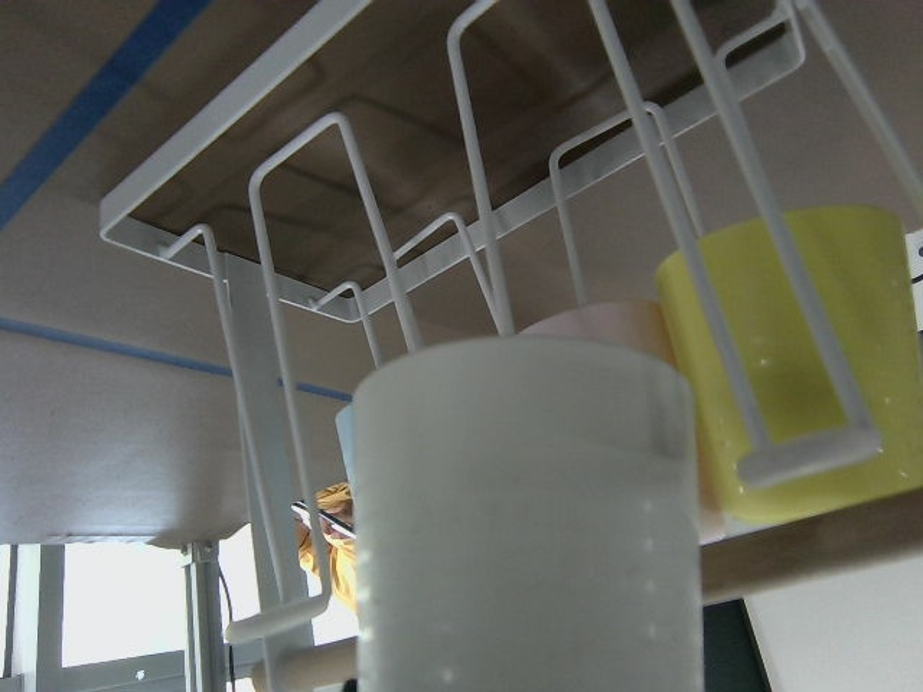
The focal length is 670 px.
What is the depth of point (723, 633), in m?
0.52
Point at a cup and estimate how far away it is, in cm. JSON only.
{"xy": [527, 462], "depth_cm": 10.6}
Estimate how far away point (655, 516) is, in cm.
11.1
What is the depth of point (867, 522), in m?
0.14
